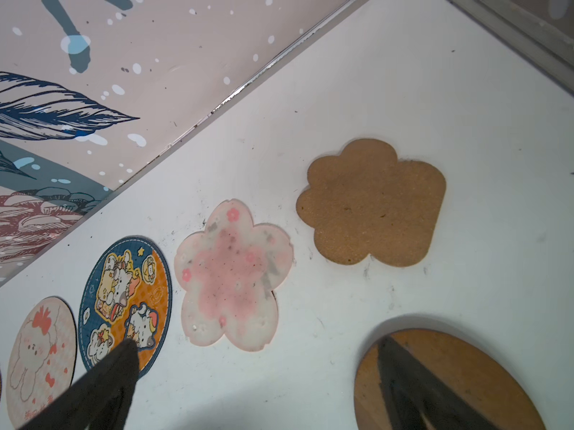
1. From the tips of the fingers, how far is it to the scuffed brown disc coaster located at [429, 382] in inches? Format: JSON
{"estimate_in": 2.2}
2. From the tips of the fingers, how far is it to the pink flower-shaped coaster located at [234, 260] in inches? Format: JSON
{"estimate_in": 7.2}
